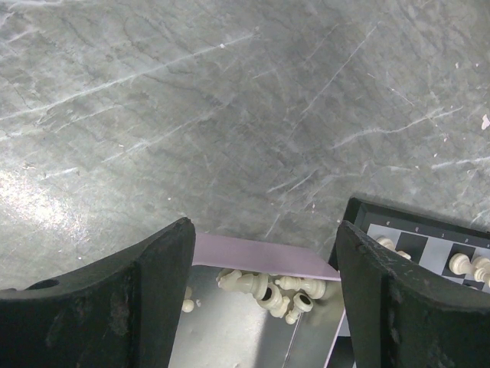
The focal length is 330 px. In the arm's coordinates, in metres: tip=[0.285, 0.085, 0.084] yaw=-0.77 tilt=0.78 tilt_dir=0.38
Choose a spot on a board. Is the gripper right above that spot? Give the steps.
Board: pixel (430, 239)
Where the gripper would land: (225, 190)
Error right in the picture ~ 0.172 m
Error up in the picture ~ -0.051 m
Picture right, in the arm's axes = (cos(yaw), sin(yaw)) = (cos(-0.77), sin(-0.77)) = (0.718, -0.696)
Picture up, in the arm's axes = (-sin(yaw), cos(yaw)) = (0.696, 0.718)
Move = error right * picture right + error up * picture up = 0.172 * (0.718, -0.696) + (-0.051) * (0.696, 0.718) = (0.088, -0.156) m
New position = tip + move = (0.285, 0.085) + (0.088, -0.156) = (0.373, -0.071) m
Distance to move = sqrt(0.088**2 + (-0.156)**2) = 0.179 m
Lined up (within 0.02 m)? 0.179 >= 0.02, so no
